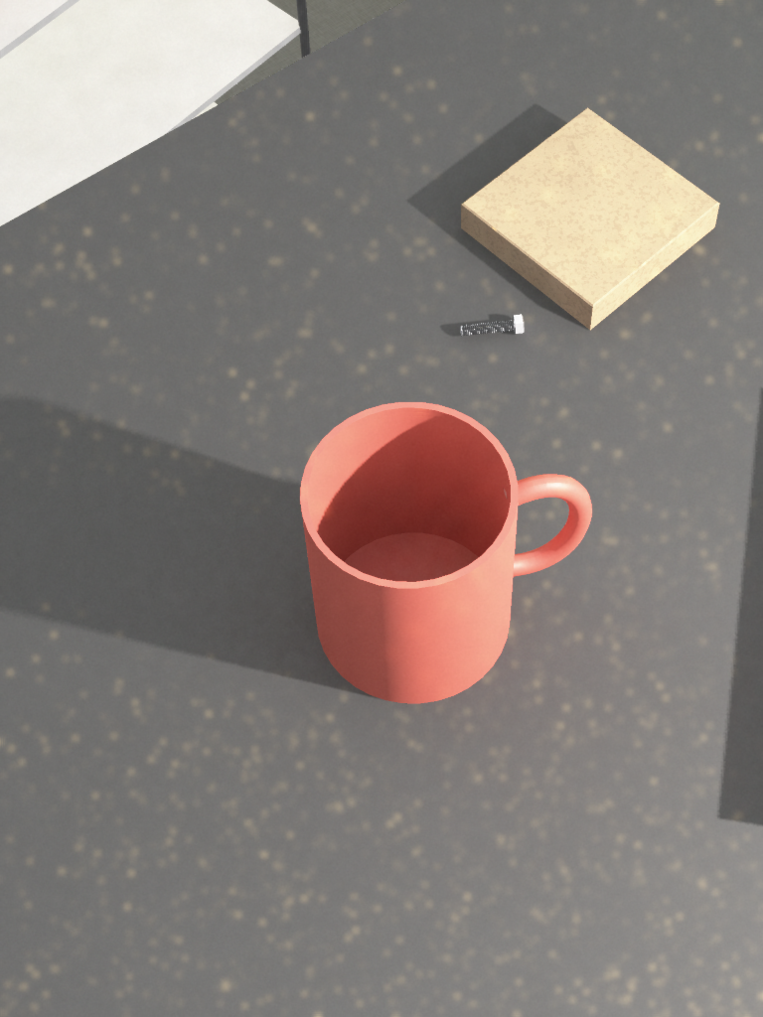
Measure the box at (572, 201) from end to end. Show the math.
True size ≈ 9.6 cm
Edges: (519, 160), (660, 271)
Apparent size = √((660 − 519)² + (271 − 160)²) = 179 px
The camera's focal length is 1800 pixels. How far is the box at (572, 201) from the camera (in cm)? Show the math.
Distance from the camera = focal length × true size / apparent size = 1800 × 9.6 / 179 = 96.5 cm
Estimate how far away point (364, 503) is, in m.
0.815
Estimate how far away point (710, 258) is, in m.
0.933
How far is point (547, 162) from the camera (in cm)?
94.3
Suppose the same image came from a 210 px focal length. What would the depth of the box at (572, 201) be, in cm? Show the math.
Distance from the camera = focal length × true size / apparent size = 210 × 9.6 / 179 = 11.3 cm
